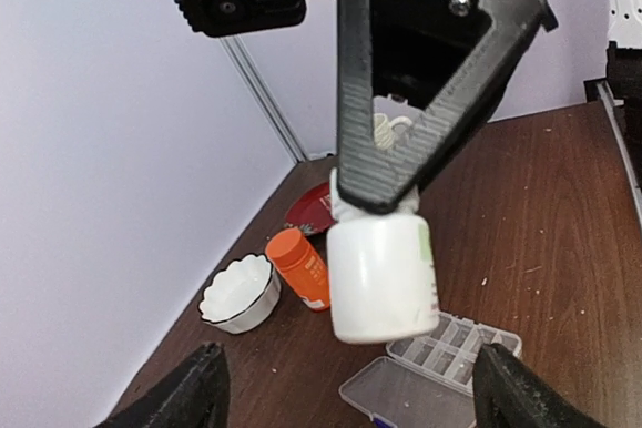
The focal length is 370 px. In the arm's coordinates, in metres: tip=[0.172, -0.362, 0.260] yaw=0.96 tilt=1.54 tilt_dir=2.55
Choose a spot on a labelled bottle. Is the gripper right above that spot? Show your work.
Labelled bottle: pixel (292, 255)
Spot straight below the gripper: (352, 366)
Gap right in the image: about -0.145 m
Gap up in the image: about 0.277 m
Image right, in the arm's axes = (cos(yaw), sin(yaw)) = (cos(0.96), sin(0.96)) = (0.574, 0.819)
Image up, in the arm's axes = (-sin(yaw), cos(yaw)) = (-0.819, 0.574)
Move = gap right * image right + gap up * image up = -0.145 * (0.574, 0.819) + 0.277 * (-0.819, 0.574) = (-0.310, 0.040) m
Target = tip + move = (0.172, -0.362) + (-0.310, 0.040) = (-0.138, -0.322) m
Length of the move = sqrt((-0.310)^2 + 0.040^2) = 0.313 m
Lined up (within 0.02 m)? 0.313 >= 0.02, so no
